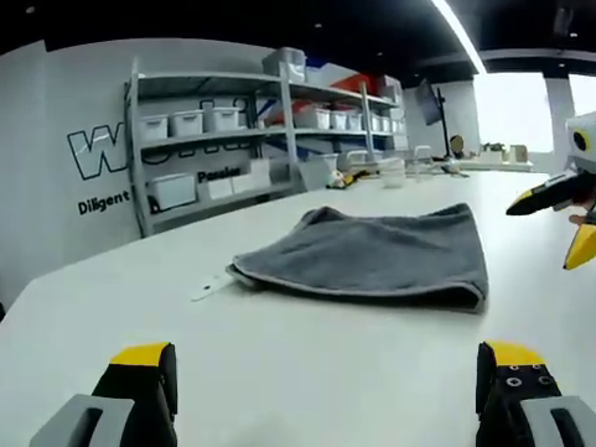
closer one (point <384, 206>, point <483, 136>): Point <384, 206>.
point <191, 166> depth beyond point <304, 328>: 2.3 m.
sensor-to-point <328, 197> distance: 1.1 m.
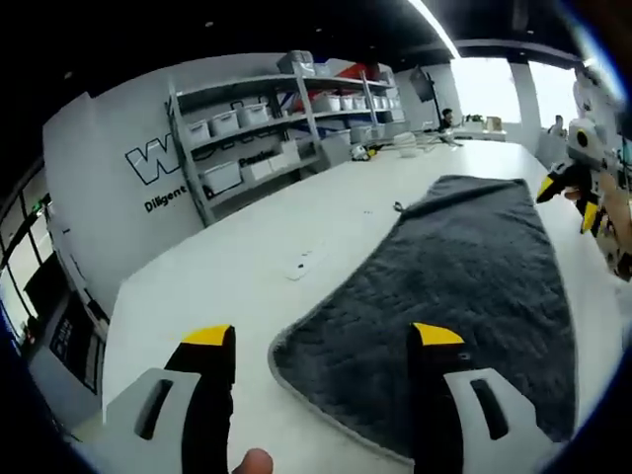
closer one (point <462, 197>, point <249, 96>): Point <462, 197>.
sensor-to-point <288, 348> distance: 0.2 m.
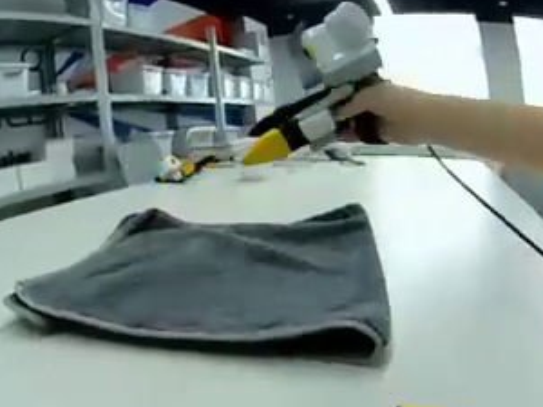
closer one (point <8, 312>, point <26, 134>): Point <8, 312>.
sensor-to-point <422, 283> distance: 0.4 m.
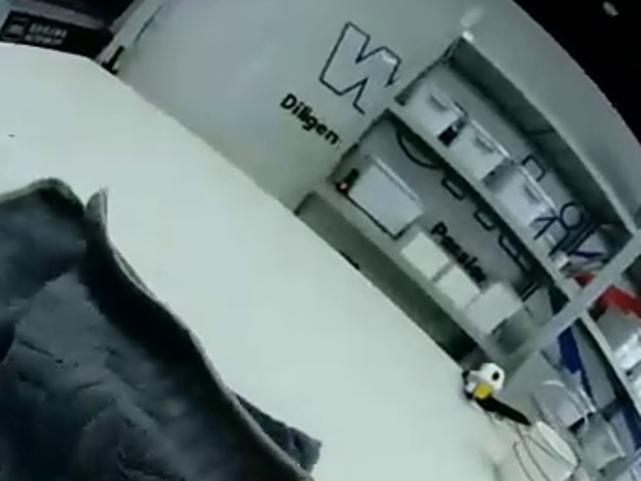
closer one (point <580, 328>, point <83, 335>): Point <83, 335>.
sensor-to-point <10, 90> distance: 0.5 m.
